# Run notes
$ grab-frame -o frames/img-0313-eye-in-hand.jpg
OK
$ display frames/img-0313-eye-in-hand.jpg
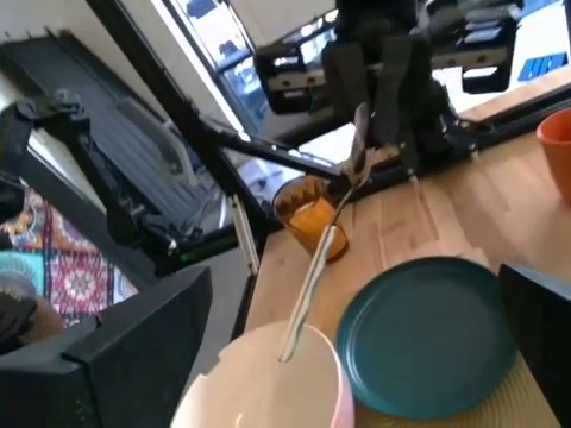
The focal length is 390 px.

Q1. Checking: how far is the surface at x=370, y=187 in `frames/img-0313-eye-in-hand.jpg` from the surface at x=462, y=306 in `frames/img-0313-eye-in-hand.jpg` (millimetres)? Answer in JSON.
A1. {"answer_mm": 333}

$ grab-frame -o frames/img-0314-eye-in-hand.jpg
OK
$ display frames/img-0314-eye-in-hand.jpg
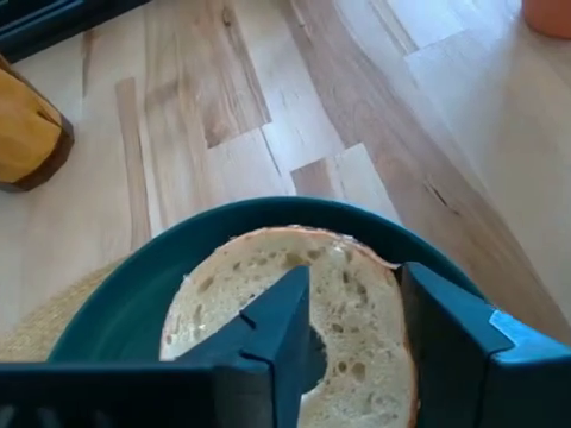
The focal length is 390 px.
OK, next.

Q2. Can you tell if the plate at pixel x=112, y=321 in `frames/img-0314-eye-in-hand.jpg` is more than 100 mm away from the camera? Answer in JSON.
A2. {"answer": true}

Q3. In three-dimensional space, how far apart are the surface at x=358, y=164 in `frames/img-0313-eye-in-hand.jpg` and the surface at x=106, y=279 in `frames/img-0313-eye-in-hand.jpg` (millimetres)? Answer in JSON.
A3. {"answer_mm": 2344}

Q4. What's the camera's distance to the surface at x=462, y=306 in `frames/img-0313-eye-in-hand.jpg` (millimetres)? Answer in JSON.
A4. {"answer_mm": 410}

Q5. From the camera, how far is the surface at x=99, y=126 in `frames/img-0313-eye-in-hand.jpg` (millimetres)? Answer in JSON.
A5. {"answer_mm": 2890}

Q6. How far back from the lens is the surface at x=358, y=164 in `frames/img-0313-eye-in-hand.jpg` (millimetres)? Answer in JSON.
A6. {"answer_mm": 235}

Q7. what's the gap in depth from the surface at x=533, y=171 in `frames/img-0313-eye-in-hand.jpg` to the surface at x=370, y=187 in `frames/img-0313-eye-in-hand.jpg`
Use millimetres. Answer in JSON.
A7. {"answer_mm": 172}

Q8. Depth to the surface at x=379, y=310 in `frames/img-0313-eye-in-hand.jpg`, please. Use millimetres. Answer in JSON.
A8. {"answer_mm": 459}

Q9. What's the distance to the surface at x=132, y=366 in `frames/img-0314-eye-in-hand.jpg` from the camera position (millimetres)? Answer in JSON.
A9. {"answer_mm": 37}

